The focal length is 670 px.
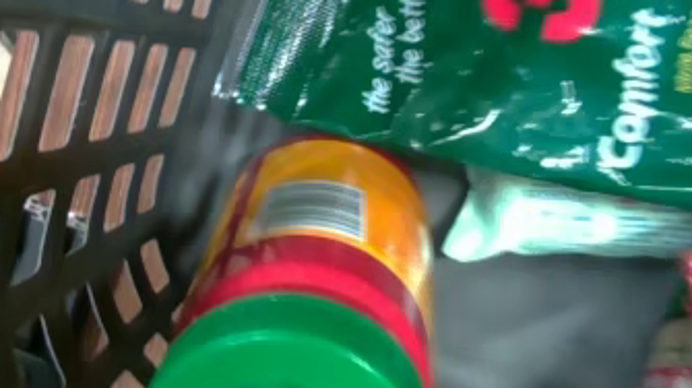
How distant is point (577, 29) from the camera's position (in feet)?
0.616

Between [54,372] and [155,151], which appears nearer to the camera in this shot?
[54,372]

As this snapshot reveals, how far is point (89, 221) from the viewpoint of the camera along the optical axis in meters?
0.168

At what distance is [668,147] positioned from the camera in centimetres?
18.0

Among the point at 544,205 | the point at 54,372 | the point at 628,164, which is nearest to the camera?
the point at 54,372

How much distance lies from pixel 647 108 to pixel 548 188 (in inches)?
1.37

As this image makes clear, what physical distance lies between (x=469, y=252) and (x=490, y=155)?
43 millimetres

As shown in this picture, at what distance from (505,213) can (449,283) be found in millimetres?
44

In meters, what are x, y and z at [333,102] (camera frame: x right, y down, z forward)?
(-0.004, -0.027, 0.197)

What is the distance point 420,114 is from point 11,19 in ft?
0.377

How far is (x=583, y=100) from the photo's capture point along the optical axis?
184mm

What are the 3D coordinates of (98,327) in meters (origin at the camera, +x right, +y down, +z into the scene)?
(-0.065, 0.035, 0.173)

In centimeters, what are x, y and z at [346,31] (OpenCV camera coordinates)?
(0.0, -4.8, 19.7)

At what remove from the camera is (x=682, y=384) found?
7.23 inches

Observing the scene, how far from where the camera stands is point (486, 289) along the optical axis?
0.240m

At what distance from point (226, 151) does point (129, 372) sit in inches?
3.33

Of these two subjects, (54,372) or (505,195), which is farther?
(505,195)

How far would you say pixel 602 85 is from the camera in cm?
18.4

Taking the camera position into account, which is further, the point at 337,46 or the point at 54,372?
the point at 337,46

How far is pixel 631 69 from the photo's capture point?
0.605ft

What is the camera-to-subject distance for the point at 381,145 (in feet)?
0.646

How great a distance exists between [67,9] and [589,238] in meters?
0.158

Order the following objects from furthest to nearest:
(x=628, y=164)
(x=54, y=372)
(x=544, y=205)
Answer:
(x=544, y=205)
(x=628, y=164)
(x=54, y=372)
